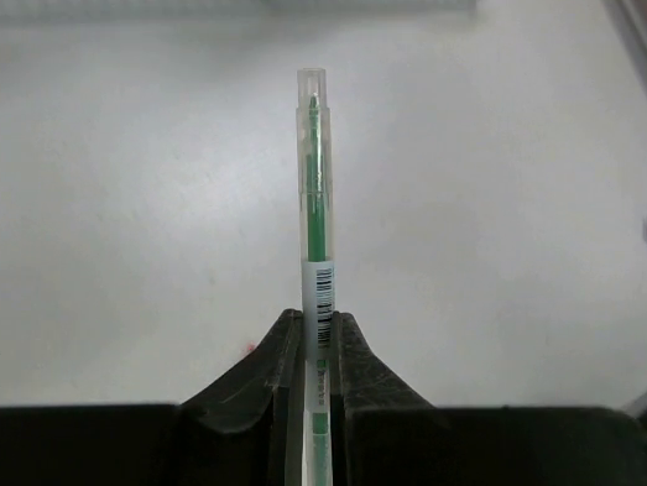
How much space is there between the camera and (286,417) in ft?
0.241

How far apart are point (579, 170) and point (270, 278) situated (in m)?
0.280

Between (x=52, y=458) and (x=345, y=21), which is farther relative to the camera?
(x=345, y=21)

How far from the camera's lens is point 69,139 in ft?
1.051

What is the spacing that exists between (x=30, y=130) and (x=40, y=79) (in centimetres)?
3.5

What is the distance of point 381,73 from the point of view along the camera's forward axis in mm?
382

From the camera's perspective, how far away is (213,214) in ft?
1.087

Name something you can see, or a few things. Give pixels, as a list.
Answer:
- green pen (313, 213)

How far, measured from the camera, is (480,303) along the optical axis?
362 millimetres

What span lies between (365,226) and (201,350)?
0.143 m

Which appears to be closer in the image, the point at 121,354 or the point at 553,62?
the point at 121,354

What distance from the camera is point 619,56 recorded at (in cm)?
44.4

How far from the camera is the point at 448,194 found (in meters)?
0.374

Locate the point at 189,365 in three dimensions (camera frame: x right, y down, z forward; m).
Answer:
(-0.085, 0.079, 0.309)

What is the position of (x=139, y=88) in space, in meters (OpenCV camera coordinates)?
(-0.125, -0.105, 0.337)

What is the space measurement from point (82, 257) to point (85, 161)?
2.49 inches

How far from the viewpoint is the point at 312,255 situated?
0.147 meters

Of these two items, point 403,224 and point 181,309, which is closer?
point 181,309
